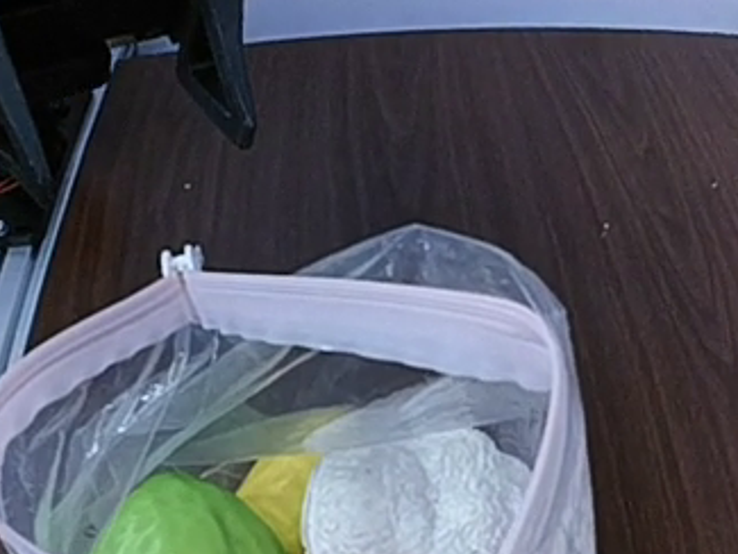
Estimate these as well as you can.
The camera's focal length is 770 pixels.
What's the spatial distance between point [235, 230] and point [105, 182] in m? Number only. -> 0.134
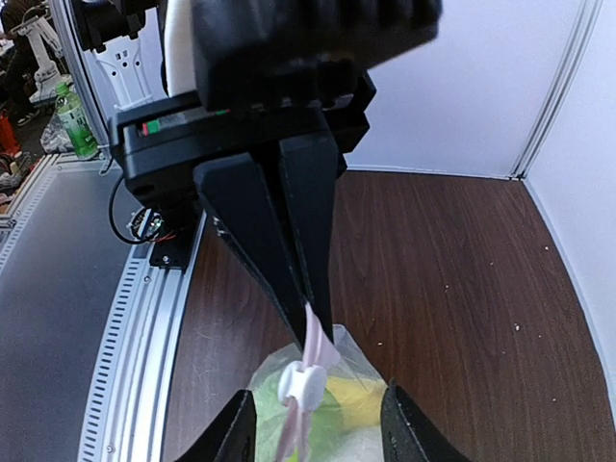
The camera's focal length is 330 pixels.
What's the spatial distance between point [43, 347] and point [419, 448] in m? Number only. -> 0.591
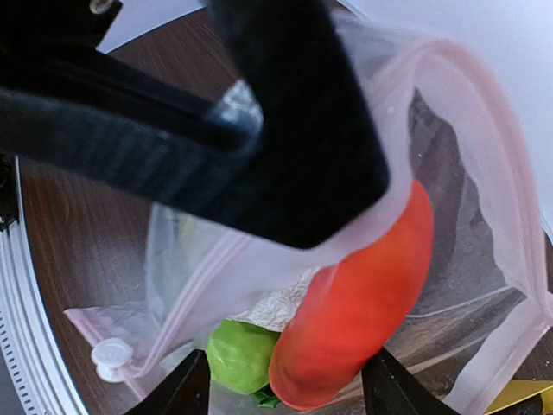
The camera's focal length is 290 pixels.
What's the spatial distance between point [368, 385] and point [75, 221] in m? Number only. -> 0.411
